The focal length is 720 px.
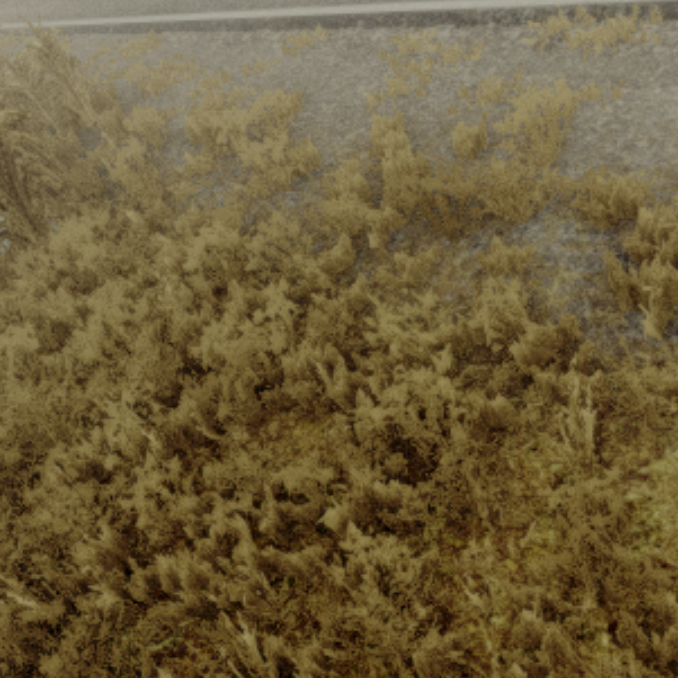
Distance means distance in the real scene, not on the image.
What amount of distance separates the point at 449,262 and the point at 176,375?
7.21 ft

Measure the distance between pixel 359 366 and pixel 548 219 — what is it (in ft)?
5.67

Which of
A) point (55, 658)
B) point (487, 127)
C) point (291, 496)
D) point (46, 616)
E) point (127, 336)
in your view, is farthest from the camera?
point (487, 127)

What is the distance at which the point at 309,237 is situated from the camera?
564 cm

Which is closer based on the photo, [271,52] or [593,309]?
[593,309]

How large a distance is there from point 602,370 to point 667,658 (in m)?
1.53

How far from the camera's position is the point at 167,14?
11149 millimetres

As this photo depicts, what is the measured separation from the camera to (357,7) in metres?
8.62

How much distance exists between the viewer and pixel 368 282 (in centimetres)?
554

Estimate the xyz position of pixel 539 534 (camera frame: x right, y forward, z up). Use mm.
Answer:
(980, 4007, -955)

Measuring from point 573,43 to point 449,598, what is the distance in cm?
500

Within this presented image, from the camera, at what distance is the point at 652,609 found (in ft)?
12.0

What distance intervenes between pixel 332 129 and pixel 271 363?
9.80ft

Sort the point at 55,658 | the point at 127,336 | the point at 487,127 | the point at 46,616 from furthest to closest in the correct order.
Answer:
the point at 487,127, the point at 127,336, the point at 46,616, the point at 55,658

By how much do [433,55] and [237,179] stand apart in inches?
97.5

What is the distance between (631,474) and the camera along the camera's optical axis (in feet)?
13.4

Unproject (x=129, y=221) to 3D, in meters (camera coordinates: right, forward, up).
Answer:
(-2.18, 7.15, 1.23)

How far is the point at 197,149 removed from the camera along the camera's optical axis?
777cm

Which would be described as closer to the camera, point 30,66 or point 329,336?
point 329,336

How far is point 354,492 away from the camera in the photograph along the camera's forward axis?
4.08m

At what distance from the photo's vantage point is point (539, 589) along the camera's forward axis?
142 inches

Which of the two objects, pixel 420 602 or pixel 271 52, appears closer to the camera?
pixel 420 602

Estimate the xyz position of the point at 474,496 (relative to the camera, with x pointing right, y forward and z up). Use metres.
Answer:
(0.66, 4.00, -0.78)
